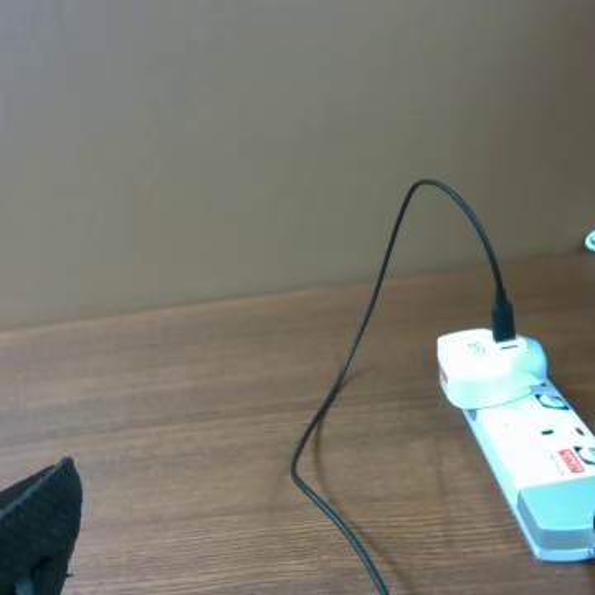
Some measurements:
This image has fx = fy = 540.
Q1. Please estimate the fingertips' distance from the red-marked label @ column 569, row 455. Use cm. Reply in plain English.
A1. Something like 25.8 cm.

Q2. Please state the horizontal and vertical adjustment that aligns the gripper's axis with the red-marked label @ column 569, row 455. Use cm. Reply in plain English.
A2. Move 13.2 cm right and 14.0 cm down.

